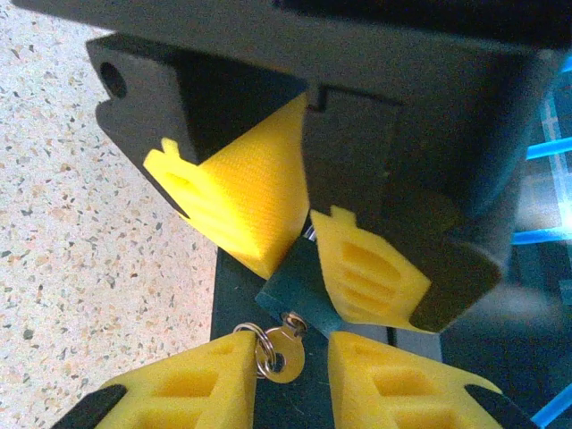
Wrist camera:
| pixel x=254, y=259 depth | 9.6 cm |
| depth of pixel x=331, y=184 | 4.2 cm |
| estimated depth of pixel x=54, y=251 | 14.0 cm |
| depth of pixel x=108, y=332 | 15.4 cm |
